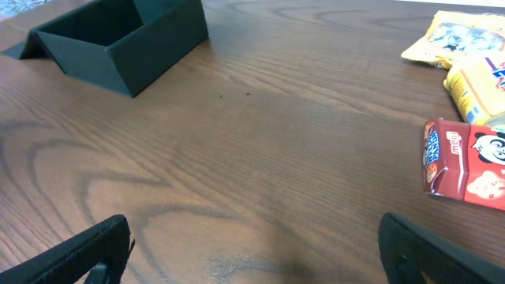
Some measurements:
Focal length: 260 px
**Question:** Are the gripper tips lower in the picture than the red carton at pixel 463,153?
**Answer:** Yes.

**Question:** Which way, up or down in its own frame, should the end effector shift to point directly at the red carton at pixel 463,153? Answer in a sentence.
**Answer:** To aim directly at the red carton at pixel 463,153, the end effector must shift, in its own frame, down.

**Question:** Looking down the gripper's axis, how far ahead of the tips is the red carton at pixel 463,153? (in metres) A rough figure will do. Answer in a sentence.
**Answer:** The forward offset of the red carton at pixel 463,153 from the gripper's fingertips along the gripper's pointing direction is 0.11m.

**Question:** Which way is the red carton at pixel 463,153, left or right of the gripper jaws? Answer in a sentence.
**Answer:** To center on the red carton at pixel 463,153, the arm must translate right.

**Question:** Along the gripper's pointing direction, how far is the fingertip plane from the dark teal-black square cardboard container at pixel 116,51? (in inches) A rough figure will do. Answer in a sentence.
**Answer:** The axial distance from the jaws to the dark teal-black square cardboard container at pixel 116,51 is 11in.

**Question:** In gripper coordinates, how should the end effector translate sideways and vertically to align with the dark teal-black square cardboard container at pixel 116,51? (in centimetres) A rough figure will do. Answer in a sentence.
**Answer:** To line the gripper up with the dark teal-black square cardboard container at pixel 116,51 in its own frame, it should move 18cm left and 4cm up.

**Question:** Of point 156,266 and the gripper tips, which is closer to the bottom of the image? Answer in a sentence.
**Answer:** Point 156,266 is closer to the bottom edge than the gripper tips.

